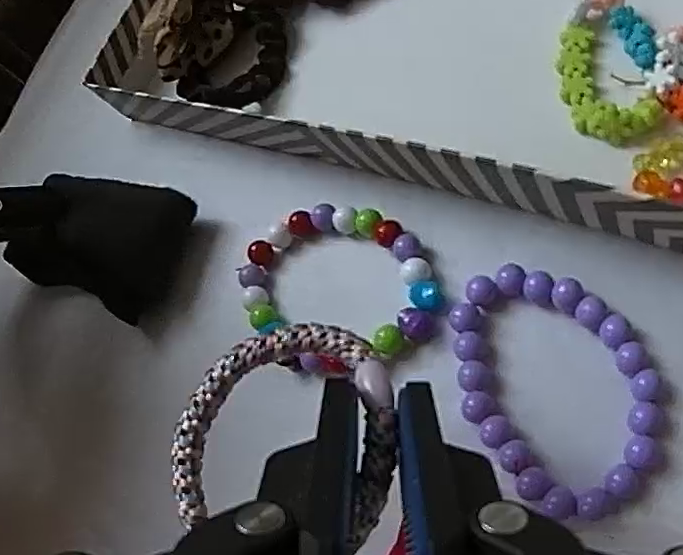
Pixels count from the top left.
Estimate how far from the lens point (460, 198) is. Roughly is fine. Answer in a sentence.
The camera is separated from point (460, 198) by 20 centimetres.
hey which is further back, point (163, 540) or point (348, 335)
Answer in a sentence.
Of point (163, 540) and point (348, 335), the one sitting further away is point (163, 540).
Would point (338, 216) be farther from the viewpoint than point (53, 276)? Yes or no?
no
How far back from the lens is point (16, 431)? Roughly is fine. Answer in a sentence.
The camera is separated from point (16, 431) by 26 centimetres.
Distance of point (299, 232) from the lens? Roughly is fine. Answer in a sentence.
Point (299, 232) appears at a camera distance of 22 centimetres.
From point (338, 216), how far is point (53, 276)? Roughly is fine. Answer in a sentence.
Between point (338, 216) and point (53, 276), the distance is 15 centimetres.
